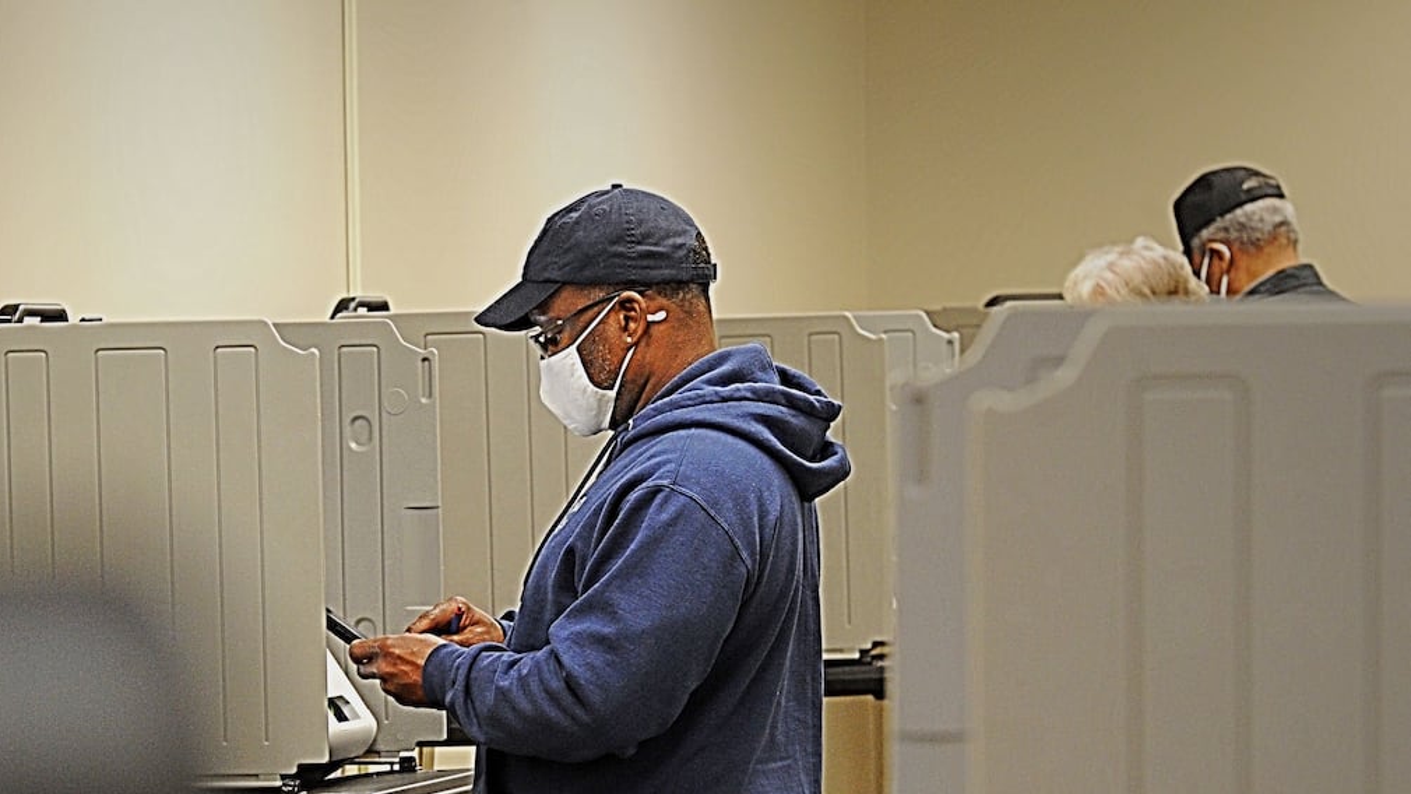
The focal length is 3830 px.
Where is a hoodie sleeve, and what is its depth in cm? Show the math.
Pixel: (609, 640)
Opposite edges: (484, 742), (731, 536)
Span in pixels = sqrt((731 - 484)^2 + (742 - 536)^2) = 322 px
True span: about 30.7 cm
Depth = focal length * true span / span in pixels = 3830 * 30.7 / 322 = 365.2 cm
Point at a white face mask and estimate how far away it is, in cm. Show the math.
Pixel: (580, 386)
Opposite edges: (566, 428), (619, 292)
Span in pixels = sqrt((619 - 566)^2 + (428 - 292)^2) = 146 px
True span: about 14.9 cm
Depth = focal length * true span / span in pixels = 3830 * 14.9 / 146 = 390.9 cm
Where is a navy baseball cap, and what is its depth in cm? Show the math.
Pixel: (604, 250)
Opposite edges: (474, 318), (692, 220)
Span in pixels = sqrt((692 - 474)^2 + (318 - 220)^2) = 239 px
True span: about 24.1 cm
Depth = focal length * true span / span in pixels = 3830 * 24.1 / 239 = 386.2 cm
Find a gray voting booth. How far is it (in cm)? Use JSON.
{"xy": [943, 791], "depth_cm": 230.4}
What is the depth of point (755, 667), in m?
3.755
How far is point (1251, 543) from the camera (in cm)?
226.4
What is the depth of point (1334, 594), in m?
2.259
